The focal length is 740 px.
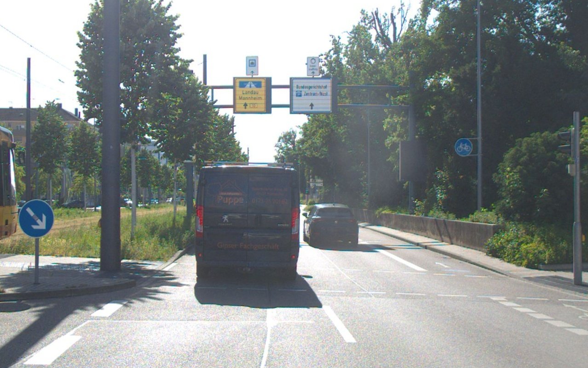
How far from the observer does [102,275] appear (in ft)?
47.8

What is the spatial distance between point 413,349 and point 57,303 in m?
5.55

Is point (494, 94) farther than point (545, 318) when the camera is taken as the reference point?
Yes

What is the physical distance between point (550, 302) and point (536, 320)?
238cm

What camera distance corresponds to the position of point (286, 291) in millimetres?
12867

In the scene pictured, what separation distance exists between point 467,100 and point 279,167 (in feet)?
55.8

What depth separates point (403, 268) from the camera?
60.6 feet

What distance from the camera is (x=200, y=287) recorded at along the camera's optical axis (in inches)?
524

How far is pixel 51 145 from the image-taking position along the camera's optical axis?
50361mm

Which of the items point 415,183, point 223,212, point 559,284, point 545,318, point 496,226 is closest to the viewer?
point 545,318

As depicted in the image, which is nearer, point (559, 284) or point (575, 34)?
point (559, 284)

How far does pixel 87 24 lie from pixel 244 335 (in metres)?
15.0

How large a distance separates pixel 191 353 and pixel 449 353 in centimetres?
267

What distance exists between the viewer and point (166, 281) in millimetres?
13980

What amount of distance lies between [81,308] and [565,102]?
21.5 meters

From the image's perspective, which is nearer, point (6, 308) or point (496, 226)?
point (6, 308)

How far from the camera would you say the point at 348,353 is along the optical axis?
306 inches

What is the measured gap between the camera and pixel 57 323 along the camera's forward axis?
901 cm

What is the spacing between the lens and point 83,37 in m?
20.8

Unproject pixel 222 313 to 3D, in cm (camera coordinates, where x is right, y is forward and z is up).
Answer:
(-99, 1022, -170)

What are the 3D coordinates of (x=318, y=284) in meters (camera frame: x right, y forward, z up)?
(0.47, 14.22, -1.82)

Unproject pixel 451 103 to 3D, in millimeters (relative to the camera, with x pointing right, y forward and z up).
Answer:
(6226, 29807, 3020)

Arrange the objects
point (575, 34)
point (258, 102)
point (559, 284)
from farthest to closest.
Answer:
point (258, 102) → point (575, 34) → point (559, 284)
